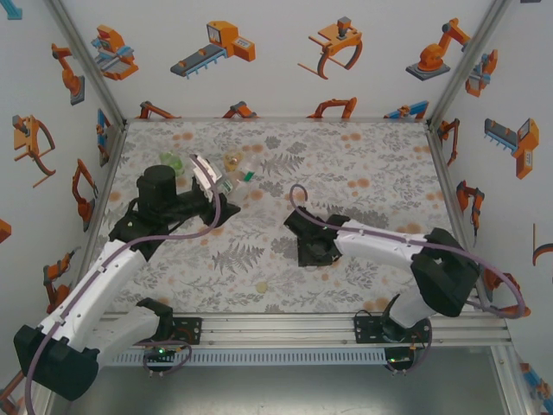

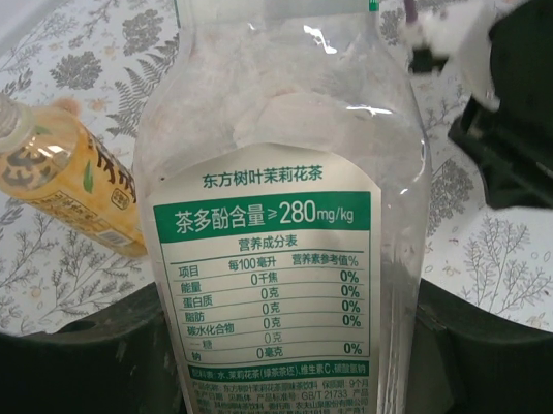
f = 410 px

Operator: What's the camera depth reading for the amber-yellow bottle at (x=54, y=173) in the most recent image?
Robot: 0.241 m.
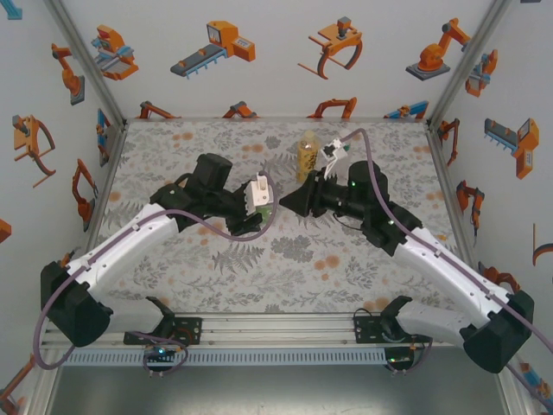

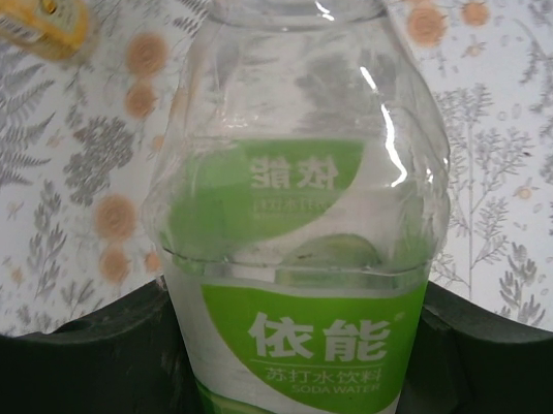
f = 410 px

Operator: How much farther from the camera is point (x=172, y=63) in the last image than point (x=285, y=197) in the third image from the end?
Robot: 0.281 m.
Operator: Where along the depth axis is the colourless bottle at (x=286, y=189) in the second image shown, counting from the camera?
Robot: 0.073 m.
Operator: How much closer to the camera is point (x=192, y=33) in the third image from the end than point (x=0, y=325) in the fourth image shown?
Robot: 0.311 m.
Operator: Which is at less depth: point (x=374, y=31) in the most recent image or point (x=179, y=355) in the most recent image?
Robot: Point (x=179, y=355) in the most recent image.
